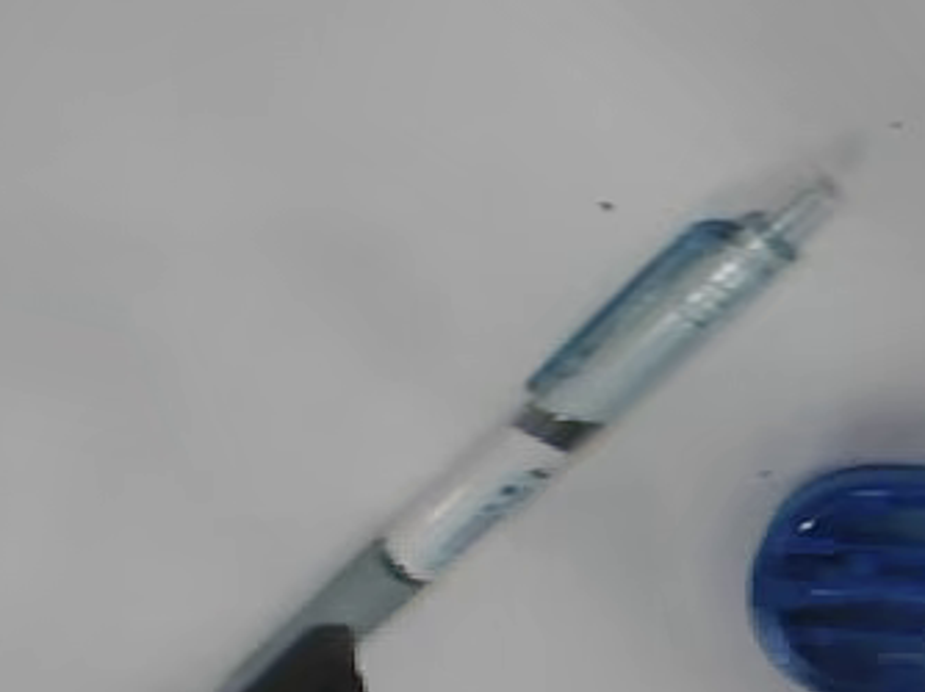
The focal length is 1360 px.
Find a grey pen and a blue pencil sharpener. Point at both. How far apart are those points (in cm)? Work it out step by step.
Grey pen: pixel (721, 261), depth ~ 22.1 cm
Blue pencil sharpener: pixel (882, 563), depth ~ 21.3 cm
Difference across the image ~ 5.4 cm
Depth difference = 22.1 - 21.3 = 0.8 cm
Total distance = sqrt(difference across the image**2 + depth difference**2) = sqrt(5.4**2 + 0.8**2) = 5.5 cm
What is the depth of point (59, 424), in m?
0.26
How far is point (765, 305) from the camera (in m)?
0.23
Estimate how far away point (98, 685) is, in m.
0.26
